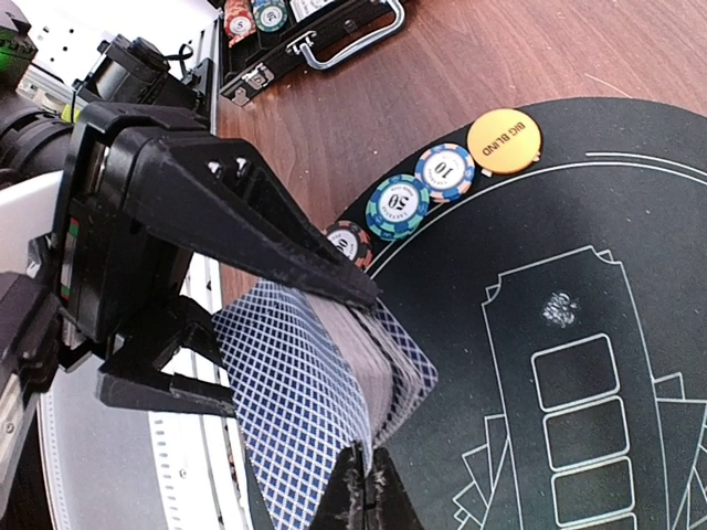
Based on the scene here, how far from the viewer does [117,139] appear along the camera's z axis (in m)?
0.08

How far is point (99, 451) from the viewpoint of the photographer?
35.2 centimetres

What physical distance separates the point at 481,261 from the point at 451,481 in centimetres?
13.3

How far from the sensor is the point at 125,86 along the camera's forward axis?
0.30 m

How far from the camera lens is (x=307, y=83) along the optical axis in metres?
0.33

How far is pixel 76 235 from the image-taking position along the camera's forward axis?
0.09 m

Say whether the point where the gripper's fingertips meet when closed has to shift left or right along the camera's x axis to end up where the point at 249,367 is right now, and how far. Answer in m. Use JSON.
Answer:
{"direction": "left", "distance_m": 0.042}

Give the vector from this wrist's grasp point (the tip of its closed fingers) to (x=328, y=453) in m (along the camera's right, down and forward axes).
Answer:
(-0.010, 0.000, 0.005)

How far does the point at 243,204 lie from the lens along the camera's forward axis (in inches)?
3.85

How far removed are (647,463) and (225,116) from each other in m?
0.47

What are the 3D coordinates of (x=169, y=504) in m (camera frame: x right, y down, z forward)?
(-0.183, 0.234, 0.279)

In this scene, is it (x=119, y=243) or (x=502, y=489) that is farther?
(x=502, y=489)

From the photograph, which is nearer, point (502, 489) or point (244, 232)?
point (244, 232)

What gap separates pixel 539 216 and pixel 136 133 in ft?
0.68

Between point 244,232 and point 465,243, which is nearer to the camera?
point 244,232

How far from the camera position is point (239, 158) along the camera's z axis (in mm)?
118

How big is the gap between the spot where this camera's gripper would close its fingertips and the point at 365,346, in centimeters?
3.3

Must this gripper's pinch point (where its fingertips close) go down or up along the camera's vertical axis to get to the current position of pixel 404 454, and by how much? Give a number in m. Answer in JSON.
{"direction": "down", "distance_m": 0.061}

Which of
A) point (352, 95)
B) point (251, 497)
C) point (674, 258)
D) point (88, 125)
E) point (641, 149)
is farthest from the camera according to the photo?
point (352, 95)

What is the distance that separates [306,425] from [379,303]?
1.80 inches

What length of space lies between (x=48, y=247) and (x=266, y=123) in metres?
0.28

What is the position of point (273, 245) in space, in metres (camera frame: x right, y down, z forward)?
(-0.023, -0.005, 0.100)

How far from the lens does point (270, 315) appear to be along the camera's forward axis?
0.461 ft

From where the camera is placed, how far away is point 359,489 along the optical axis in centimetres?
7.1

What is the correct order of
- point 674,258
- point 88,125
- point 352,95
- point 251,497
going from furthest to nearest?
point 352,95
point 251,497
point 674,258
point 88,125

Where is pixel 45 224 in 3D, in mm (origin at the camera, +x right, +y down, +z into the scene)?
(-95, -11, 86)

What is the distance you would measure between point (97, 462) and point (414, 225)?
1.566 feet
